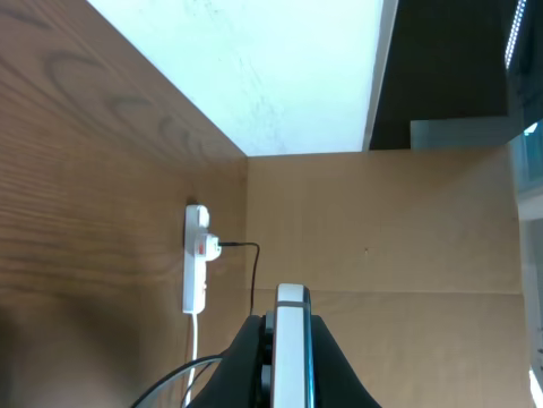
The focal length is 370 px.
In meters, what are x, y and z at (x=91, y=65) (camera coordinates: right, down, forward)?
(-0.221, -0.170, 0.458)

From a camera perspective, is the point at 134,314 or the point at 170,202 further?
the point at 170,202

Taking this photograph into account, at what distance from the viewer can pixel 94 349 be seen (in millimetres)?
457

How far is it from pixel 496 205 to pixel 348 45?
68.8 cm

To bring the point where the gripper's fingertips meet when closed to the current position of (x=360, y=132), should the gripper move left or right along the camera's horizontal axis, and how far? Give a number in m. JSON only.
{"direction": "right", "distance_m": 0.222}

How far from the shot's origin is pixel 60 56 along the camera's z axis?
40.8 centimetres

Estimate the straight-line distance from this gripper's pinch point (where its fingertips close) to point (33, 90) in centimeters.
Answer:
39.5

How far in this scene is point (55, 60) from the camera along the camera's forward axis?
0.40 m

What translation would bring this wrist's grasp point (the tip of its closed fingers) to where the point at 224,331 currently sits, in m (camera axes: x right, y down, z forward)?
(-0.122, 0.290, 0.843)

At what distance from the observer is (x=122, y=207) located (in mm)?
520

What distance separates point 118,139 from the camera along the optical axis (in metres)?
0.51

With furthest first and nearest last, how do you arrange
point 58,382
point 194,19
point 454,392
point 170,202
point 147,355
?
1. point 454,392
2. point 170,202
3. point 147,355
4. point 194,19
5. point 58,382

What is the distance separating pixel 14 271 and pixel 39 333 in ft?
0.24

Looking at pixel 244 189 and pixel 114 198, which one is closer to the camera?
pixel 114 198

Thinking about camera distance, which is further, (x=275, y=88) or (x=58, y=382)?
(x=275, y=88)

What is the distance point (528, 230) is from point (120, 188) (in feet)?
11.81

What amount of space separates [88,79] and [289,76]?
0.32 meters

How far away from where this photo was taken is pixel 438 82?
0.82 meters

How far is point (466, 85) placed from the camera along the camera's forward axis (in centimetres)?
85.3

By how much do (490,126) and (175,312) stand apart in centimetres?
96.4

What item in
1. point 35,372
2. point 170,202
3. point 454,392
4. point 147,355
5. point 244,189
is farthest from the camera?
point 244,189

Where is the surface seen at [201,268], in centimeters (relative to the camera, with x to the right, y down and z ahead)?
(-13.7, 12.7, 73.5)

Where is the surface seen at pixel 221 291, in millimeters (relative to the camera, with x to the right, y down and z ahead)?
(-123, 217, 914)

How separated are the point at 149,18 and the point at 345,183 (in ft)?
2.39

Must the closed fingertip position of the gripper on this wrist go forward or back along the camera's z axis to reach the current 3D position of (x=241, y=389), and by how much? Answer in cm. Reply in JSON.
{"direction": "back", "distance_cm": 3.4}

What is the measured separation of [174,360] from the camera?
2.191 ft

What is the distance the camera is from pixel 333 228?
1.07 meters
